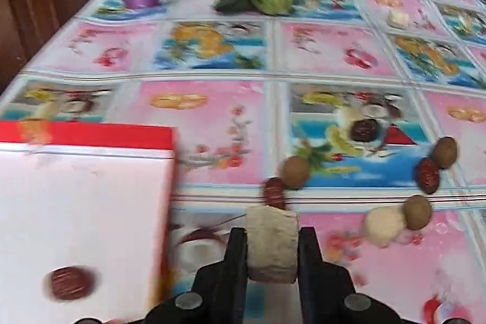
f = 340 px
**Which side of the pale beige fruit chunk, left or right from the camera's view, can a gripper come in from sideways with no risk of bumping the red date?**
Right

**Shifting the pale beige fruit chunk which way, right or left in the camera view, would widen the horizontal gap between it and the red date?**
Right

